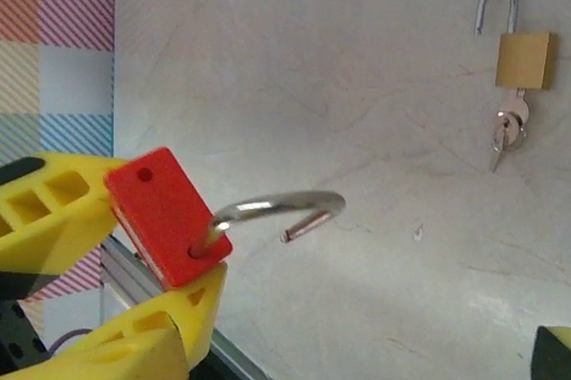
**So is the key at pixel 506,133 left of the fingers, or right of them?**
right

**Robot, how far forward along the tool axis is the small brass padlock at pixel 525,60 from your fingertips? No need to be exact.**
6 inches

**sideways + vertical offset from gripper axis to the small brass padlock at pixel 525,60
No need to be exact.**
right: 3 inches, then up: 1 inch

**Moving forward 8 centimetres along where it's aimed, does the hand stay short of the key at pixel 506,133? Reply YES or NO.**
YES

